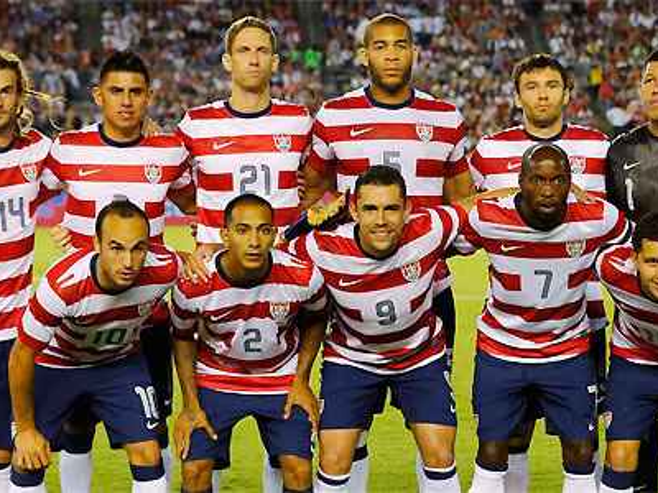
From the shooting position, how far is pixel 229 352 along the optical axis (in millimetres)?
6263

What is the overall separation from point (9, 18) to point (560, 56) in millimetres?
13437

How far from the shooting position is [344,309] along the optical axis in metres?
6.34

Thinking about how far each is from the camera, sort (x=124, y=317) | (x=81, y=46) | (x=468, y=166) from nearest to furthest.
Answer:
(x=124, y=317) → (x=468, y=166) → (x=81, y=46)

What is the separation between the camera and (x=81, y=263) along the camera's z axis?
19.5 feet

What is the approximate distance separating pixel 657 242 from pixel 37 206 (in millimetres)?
2736

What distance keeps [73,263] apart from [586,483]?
2417 millimetres

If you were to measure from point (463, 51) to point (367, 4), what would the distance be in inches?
114

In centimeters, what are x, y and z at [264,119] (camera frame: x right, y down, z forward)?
(-31, -60, 686)

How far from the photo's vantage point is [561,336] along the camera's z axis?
6.46m

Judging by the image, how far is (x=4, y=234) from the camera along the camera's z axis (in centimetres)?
641

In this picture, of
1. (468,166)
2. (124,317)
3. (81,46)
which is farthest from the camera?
(81,46)

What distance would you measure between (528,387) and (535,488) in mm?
1466

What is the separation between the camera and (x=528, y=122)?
6.82m

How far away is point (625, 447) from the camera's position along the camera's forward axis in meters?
6.21

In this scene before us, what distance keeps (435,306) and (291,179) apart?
3.04ft

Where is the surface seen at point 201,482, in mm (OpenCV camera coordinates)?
(-541, 1002, 6174)

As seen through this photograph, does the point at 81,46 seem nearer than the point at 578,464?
No

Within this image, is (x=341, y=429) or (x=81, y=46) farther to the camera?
(x=81, y=46)

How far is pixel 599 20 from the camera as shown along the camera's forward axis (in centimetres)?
3518

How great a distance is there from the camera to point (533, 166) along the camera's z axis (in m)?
6.07

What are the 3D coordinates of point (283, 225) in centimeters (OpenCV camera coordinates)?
(-21, -10, 690)
